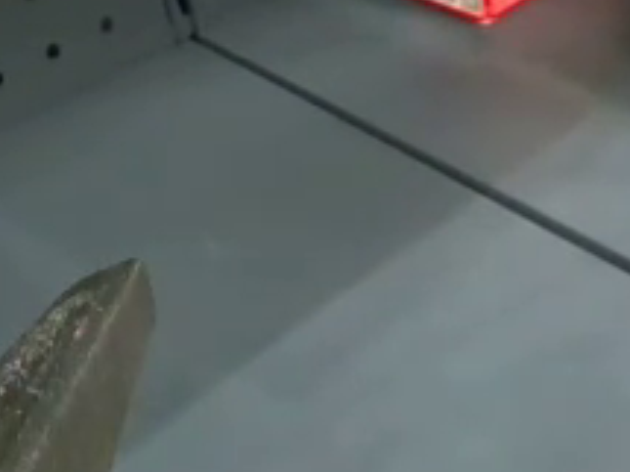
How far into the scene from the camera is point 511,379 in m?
0.237

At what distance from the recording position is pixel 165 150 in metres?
0.327

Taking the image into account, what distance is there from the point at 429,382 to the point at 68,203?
134mm

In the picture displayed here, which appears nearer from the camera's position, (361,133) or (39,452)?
(39,452)

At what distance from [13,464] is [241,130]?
249 millimetres

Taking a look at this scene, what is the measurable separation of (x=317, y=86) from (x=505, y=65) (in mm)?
67

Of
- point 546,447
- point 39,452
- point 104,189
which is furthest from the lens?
point 104,189

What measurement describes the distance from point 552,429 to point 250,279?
9.6 cm

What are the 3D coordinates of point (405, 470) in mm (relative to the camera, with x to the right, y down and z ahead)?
(21, 55, 219)

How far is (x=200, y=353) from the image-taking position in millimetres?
255

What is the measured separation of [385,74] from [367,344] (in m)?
0.129

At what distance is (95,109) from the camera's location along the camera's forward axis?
349 millimetres

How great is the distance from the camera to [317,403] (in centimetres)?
23.8

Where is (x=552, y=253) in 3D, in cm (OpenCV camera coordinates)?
(6.8, 0.5, 27.1)

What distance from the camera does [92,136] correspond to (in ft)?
1.106

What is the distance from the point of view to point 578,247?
27.2cm

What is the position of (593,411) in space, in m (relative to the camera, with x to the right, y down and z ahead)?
(0.068, 0.043, 0.226)

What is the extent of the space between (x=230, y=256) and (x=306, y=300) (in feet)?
0.098

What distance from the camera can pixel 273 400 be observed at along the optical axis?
240mm

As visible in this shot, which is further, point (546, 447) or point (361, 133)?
point (361, 133)

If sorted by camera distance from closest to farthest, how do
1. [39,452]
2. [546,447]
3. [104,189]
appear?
[39,452], [546,447], [104,189]

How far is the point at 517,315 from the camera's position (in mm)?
254
